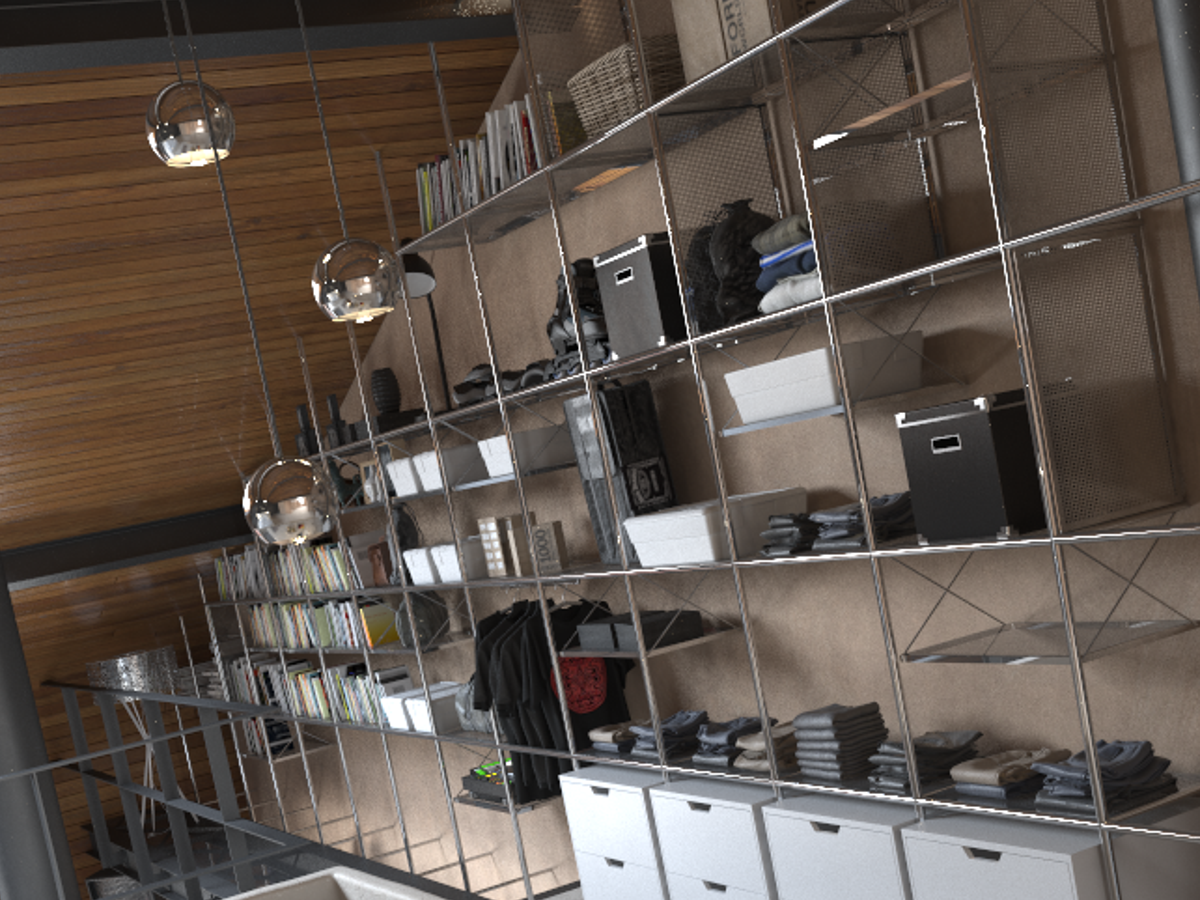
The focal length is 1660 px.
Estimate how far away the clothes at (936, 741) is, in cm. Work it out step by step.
Edge pixels: (880, 745), (978, 740)
Actual span ≈ 23.9 cm
Span in pixels = sqrt((978 - 880)^2 + (745 - 740)^2) = 98 px
Distance = focal length * actual span / span in pixels = 1660 * 23.9 / 98 = 404.8 cm
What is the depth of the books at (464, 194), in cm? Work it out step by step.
Edge pixels: (448, 157), (448, 221)
Actual span ≈ 21.0 cm
Span in pixels = 221 - 157 = 64 px
Distance = focal length * actual span / span in pixels = 1660 * 21.0 / 64 = 544.7 cm
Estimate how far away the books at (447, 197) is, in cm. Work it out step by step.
Edge pixels: (442, 160), (450, 221)
Actual span ≈ 20.4 cm
Span in pixels = sqrt((450 - 442)^2 + (221 - 160)^2) = 62 px
Distance = focal length * actual span / span in pixels = 1660 * 20.4 / 62 = 546.2 cm
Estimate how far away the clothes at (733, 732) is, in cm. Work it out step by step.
Edge pixels: (698, 737), (762, 725)
Actual span ≈ 18.6 cm
Span in pixels = sqrt((762 - 698)^2 + (737 - 725)^2) = 65 px
Distance = focal length * actual span / span in pixels = 1660 * 18.6 / 65 = 475.0 cm
